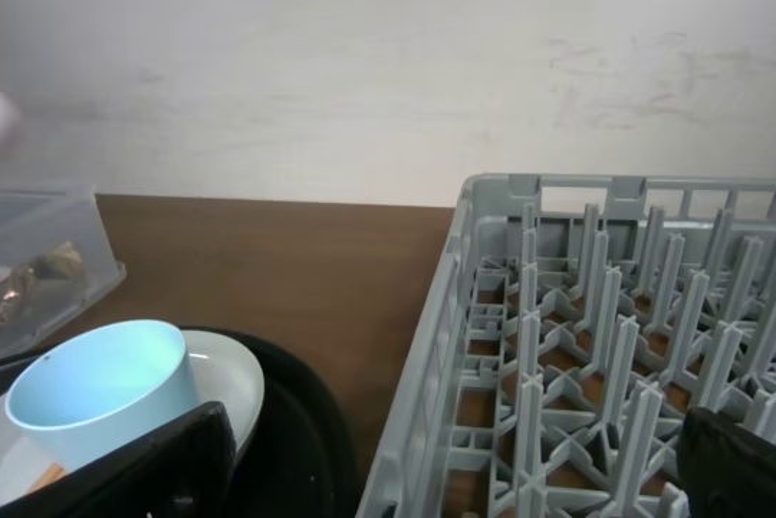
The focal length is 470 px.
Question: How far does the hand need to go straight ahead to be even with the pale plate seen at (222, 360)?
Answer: 220 mm

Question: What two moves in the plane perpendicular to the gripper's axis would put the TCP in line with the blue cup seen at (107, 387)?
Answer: left by 202 mm, down by 109 mm

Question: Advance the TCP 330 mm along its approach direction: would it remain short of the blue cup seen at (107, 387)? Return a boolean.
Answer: false

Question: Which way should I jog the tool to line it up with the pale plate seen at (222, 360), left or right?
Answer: left

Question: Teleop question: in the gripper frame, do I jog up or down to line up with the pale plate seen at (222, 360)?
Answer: down

